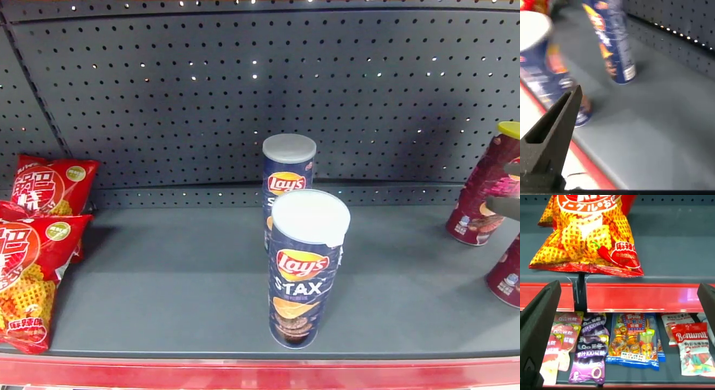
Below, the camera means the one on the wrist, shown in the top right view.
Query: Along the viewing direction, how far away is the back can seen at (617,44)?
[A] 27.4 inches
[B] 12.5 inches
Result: B
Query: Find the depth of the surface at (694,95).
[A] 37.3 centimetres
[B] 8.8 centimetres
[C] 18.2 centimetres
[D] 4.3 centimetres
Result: A
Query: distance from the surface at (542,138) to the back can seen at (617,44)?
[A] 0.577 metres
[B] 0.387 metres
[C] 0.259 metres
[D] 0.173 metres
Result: C
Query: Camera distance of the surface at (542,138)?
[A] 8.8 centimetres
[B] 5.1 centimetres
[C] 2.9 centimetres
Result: A
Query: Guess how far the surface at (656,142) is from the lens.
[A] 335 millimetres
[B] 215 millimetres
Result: A
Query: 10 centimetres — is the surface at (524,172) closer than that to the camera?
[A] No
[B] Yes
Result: B
